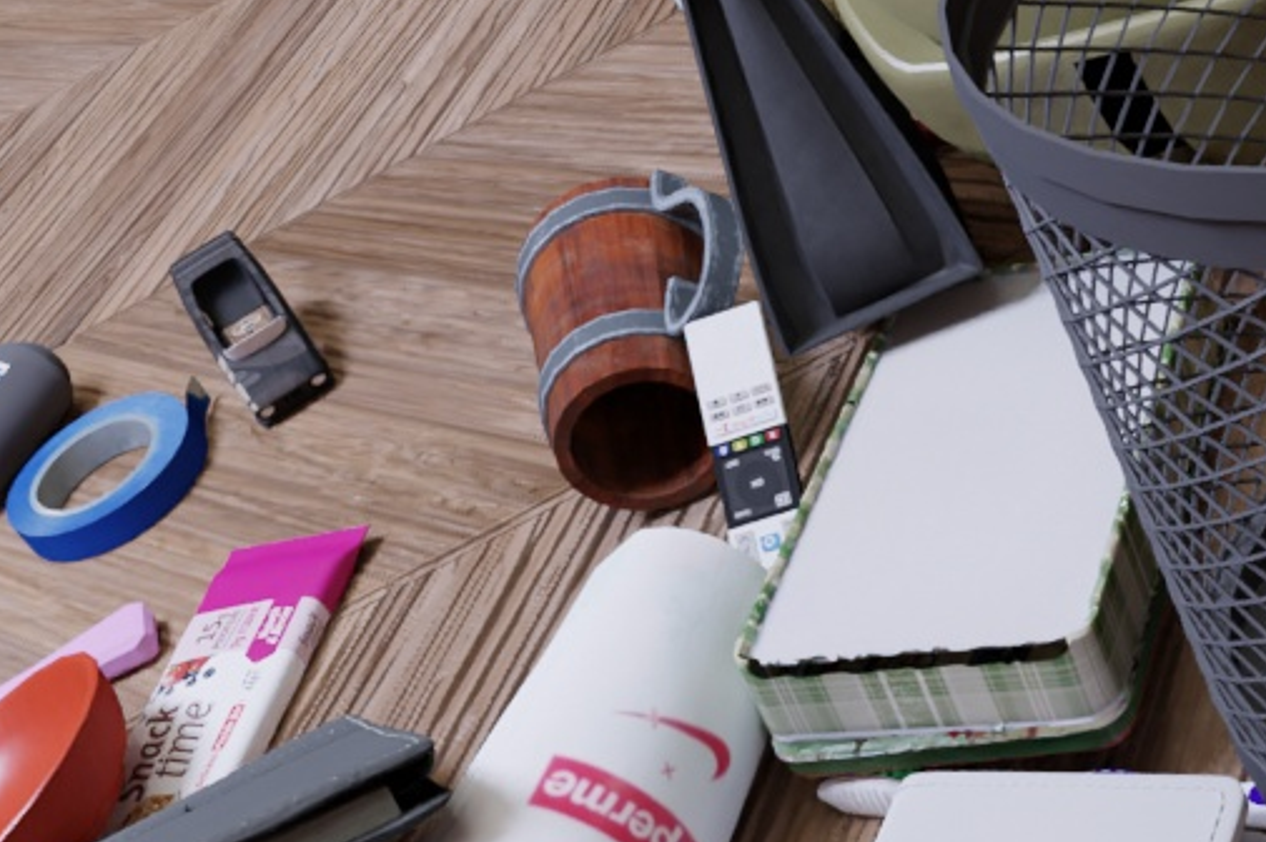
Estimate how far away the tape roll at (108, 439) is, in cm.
101.6
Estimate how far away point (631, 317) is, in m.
0.803
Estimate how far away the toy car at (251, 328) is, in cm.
101.6
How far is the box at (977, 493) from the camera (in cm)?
71.5
